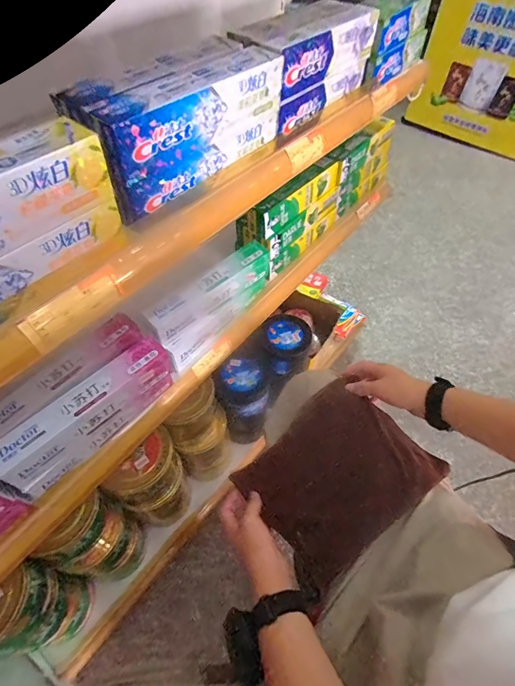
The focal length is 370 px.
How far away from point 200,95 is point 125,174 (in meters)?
0.106

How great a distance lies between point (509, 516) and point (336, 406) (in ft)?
2.720

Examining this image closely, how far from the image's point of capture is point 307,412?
0.556 meters

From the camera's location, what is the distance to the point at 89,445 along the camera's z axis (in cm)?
50.2

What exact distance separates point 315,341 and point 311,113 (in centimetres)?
67.9

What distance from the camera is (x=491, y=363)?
4.305ft

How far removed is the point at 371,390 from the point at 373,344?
0.832m

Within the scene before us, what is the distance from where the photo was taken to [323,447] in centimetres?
53.5

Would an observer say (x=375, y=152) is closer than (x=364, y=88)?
No

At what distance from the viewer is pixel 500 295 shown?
1566mm

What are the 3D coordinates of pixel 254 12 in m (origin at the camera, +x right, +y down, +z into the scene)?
(-0.007, -0.702, 0.787)

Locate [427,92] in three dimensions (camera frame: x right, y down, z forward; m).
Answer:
(1.017, -1.503, 2.218)

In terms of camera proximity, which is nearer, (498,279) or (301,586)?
(301,586)

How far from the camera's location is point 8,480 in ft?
1.376

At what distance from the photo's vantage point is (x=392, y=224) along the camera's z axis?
183.6 cm

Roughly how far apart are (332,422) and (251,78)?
0.441 m

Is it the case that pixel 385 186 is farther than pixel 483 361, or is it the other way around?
pixel 483 361

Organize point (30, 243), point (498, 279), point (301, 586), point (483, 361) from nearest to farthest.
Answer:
1. point (30, 243)
2. point (301, 586)
3. point (483, 361)
4. point (498, 279)

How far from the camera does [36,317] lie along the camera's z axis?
1.059ft

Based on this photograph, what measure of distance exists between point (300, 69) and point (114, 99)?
0.258 metres

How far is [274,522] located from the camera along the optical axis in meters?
0.537

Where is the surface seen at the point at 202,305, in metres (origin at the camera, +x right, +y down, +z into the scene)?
(-0.086, -0.058, 0.580)

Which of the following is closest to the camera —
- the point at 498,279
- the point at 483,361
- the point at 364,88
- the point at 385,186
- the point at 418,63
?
the point at 364,88
